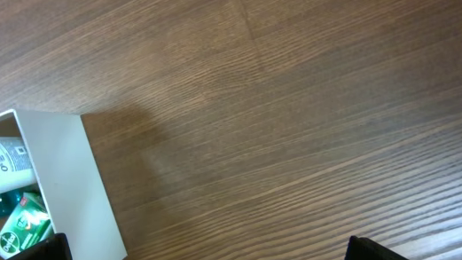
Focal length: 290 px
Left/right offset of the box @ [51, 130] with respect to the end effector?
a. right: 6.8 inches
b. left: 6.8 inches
b.
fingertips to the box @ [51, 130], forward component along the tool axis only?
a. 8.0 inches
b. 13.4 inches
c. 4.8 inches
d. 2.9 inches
a.
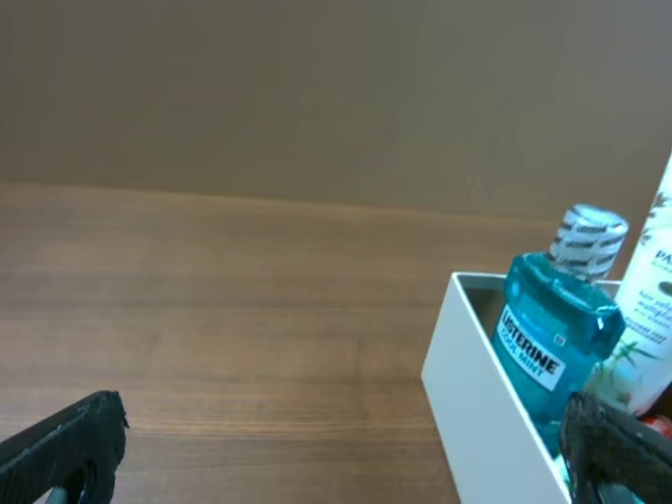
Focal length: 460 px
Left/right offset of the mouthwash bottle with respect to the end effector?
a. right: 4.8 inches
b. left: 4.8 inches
a.
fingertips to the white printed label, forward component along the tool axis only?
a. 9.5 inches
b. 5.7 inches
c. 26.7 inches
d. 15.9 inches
b.
